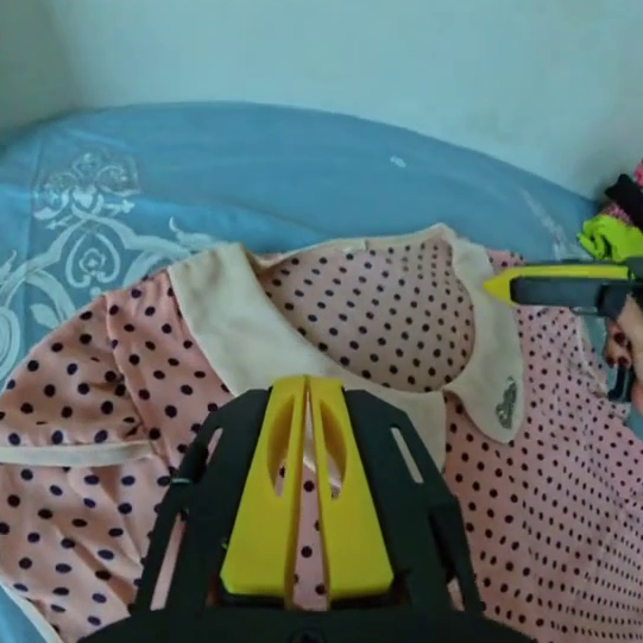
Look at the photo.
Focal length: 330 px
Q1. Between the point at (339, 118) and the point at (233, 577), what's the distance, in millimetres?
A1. 501

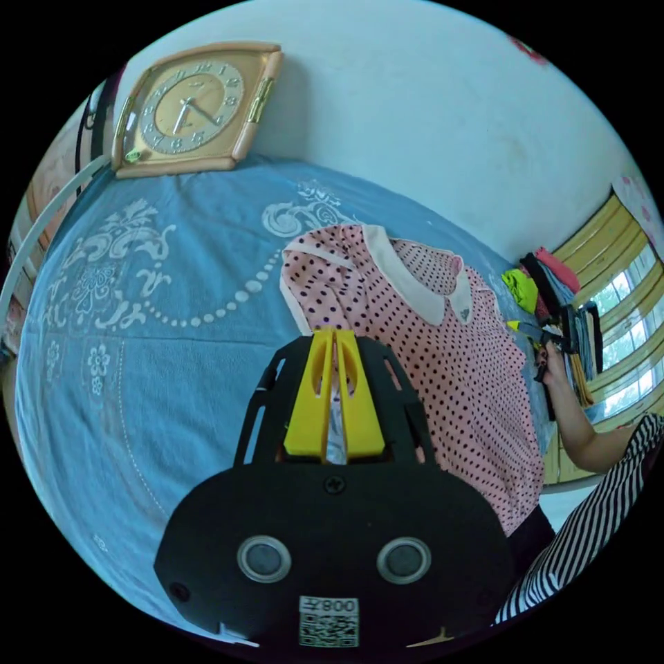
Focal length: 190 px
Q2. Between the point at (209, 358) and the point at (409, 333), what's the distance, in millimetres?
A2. 257

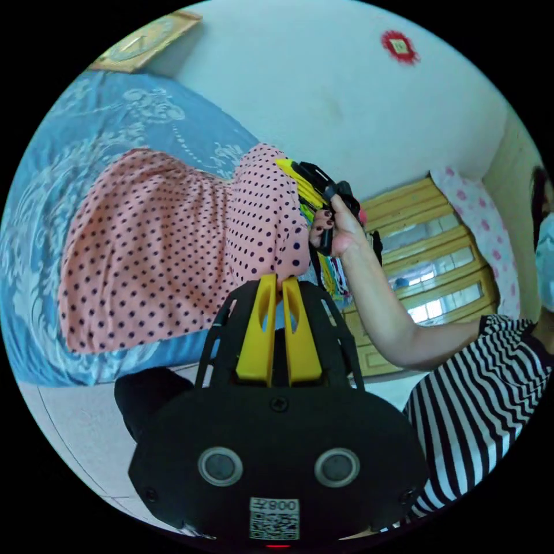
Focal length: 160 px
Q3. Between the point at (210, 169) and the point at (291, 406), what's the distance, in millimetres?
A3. 349

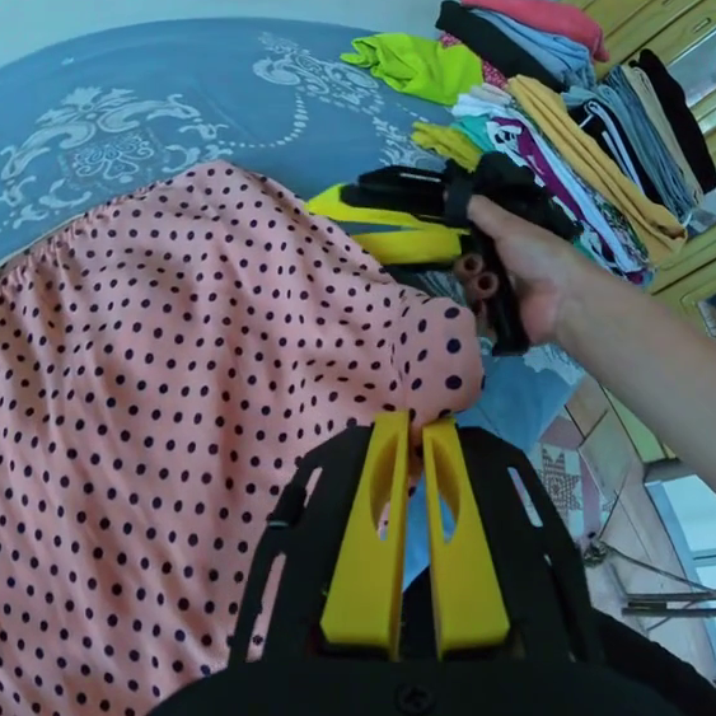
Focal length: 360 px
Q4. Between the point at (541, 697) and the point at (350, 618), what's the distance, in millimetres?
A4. 38

